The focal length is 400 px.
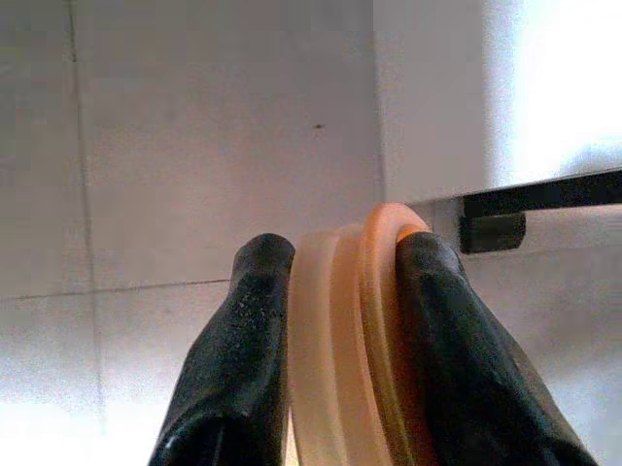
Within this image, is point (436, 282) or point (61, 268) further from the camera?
point (61, 268)

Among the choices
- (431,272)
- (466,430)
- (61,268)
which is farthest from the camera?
(61,268)

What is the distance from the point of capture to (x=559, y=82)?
339 millimetres

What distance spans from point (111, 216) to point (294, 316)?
0.642 metres

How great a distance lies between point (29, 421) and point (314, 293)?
2.472ft

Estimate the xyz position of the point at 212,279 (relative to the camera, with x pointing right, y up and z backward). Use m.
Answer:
(-0.167, -0.072, -0.651)

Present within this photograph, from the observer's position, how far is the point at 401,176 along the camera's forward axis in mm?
692

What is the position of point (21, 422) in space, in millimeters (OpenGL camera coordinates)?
(-457, -293, -621)

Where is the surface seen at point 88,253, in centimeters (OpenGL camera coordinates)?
(-35.9, -3.0, -63.0)

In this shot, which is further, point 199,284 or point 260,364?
point 199,284

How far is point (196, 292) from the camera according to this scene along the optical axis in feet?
2.127

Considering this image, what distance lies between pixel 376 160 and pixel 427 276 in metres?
0.631

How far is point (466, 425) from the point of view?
5.6 centimetres

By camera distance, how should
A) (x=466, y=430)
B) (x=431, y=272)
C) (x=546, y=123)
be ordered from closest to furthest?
1. (x=466, y=430)
2. (x=431, y=272)
3. (x=546, y=123)

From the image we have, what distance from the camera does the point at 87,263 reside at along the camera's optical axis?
0.630m

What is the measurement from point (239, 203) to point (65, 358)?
1.205 feet

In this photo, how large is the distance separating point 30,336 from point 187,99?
0.448 meters

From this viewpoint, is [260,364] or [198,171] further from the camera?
[198,171]

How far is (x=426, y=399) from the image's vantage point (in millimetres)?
64

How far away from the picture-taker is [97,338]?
0.632 m

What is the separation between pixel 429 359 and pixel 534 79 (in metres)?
0.389

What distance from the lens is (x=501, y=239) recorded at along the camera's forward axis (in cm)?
72.1

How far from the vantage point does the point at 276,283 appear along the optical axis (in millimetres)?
79
